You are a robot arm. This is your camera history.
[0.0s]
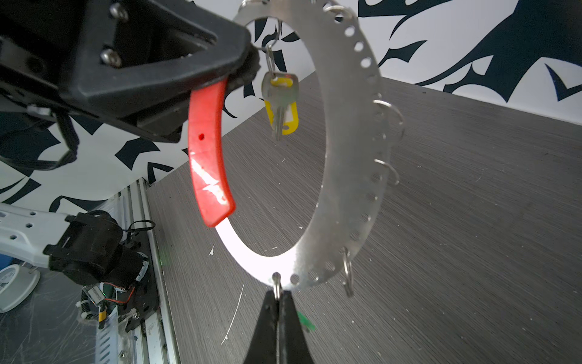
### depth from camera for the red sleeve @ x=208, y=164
approximately 3.9 inches

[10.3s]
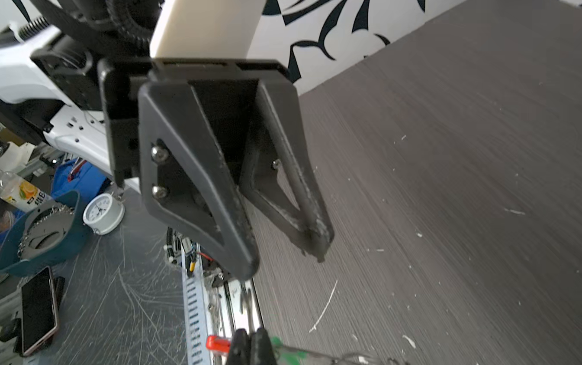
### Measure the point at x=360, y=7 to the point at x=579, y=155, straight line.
approximately 18.9 inches

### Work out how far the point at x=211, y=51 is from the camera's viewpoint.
approximately 5.7 inches

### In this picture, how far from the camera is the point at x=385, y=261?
approximately 17.4 inches

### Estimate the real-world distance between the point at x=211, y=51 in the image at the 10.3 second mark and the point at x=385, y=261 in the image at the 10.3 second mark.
approximately 15.0 inches

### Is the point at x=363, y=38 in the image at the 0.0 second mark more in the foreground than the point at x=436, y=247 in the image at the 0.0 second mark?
yes

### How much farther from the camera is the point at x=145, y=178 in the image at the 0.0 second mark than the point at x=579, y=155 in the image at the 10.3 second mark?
7.5 inches

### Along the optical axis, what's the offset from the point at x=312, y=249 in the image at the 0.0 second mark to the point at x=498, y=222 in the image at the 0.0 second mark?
approximately 7.7 inches

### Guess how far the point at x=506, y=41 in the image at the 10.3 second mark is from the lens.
approximately 23.7 inches

